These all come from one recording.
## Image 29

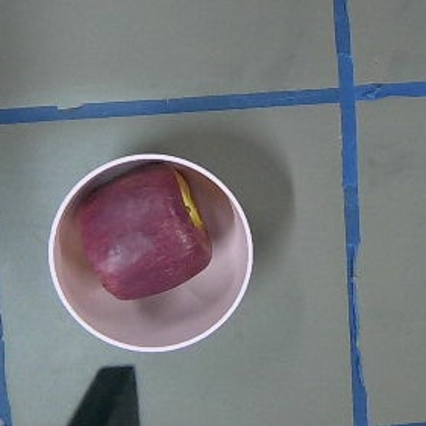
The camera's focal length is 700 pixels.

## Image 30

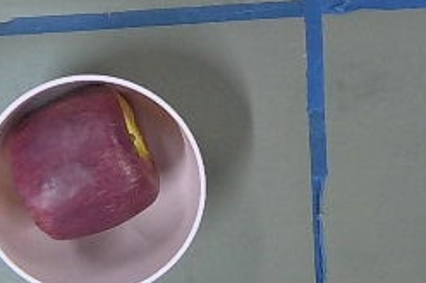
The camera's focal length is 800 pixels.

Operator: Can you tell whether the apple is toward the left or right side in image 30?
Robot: left
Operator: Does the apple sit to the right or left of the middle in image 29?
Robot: left
